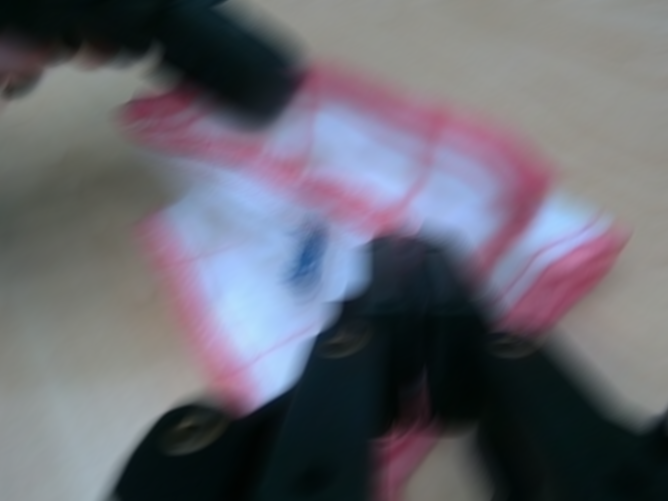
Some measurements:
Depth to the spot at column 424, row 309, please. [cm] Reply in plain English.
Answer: That's 8.1 cm.
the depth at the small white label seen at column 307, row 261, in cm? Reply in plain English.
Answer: Roughly 15.6 cm from the viewpoint.
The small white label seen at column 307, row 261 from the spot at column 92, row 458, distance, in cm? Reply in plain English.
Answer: Around 9.3 cm.
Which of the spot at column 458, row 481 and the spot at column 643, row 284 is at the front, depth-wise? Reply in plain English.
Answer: The spot at column 458, row 481, it seems.
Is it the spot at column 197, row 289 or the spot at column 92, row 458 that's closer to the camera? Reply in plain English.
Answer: The spot at column 92, row 458, by the look of it.
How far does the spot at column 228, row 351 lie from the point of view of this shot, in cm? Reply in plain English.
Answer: Roughly 16.0 cm.
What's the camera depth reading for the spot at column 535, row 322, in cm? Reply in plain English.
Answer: 14.5 cm.
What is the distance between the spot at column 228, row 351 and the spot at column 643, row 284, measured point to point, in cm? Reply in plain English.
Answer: It comes to 15.2 cm.
